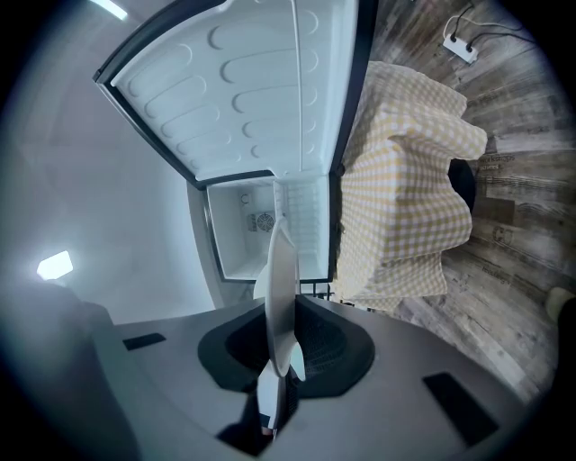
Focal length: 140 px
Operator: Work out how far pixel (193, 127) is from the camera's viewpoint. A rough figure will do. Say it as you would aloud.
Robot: Twenty-one centimetres.
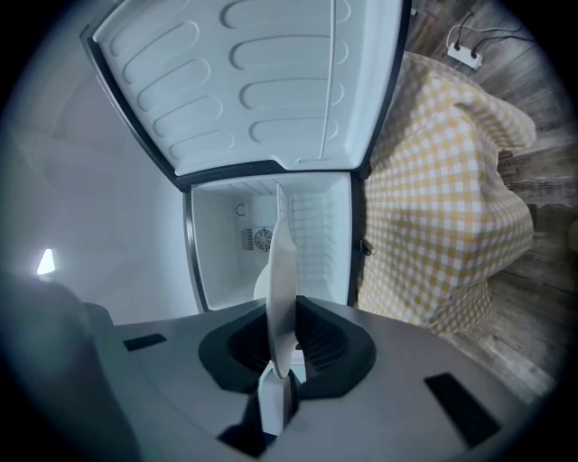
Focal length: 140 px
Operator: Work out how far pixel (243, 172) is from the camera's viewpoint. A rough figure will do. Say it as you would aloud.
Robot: Twenty-six centimetres.
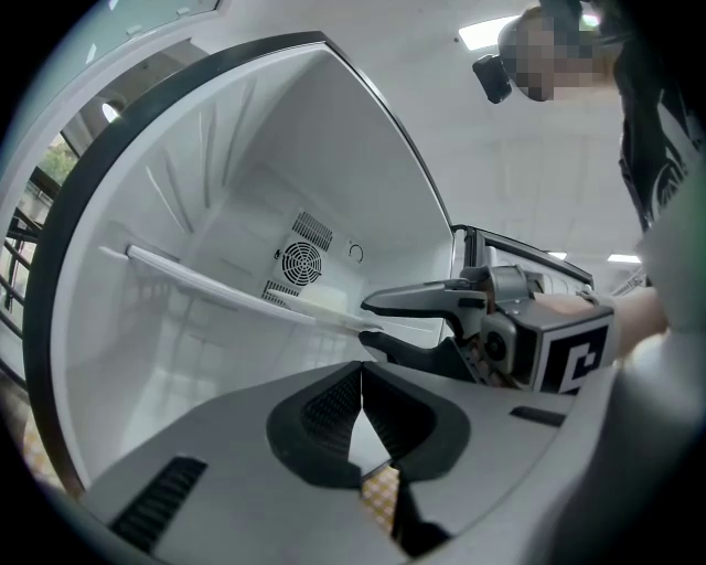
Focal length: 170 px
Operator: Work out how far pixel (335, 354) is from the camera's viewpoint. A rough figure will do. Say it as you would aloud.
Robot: Thirty-seven centimetres.
